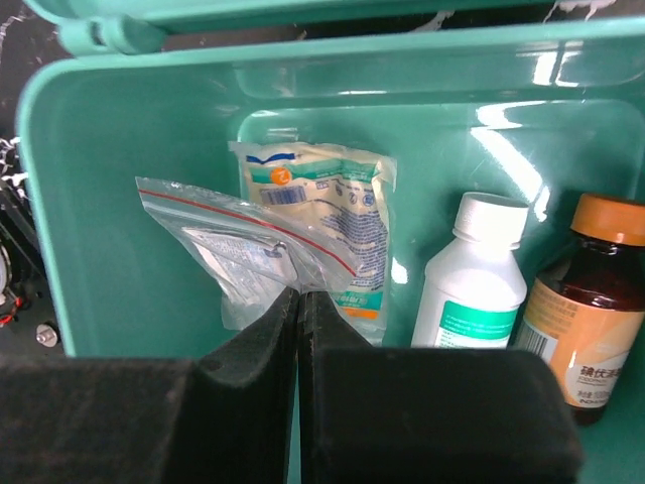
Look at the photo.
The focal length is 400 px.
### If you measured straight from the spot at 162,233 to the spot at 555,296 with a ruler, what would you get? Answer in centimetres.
about 17.0 centimetres

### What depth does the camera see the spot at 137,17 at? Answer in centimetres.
about 9.7 centimetres

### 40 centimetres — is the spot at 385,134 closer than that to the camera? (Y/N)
Y

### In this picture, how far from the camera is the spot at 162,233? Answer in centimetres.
about 16.8 centimetres

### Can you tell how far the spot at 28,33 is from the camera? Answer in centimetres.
about 24.6 centimetres

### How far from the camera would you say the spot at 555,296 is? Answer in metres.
about 0.168 metres

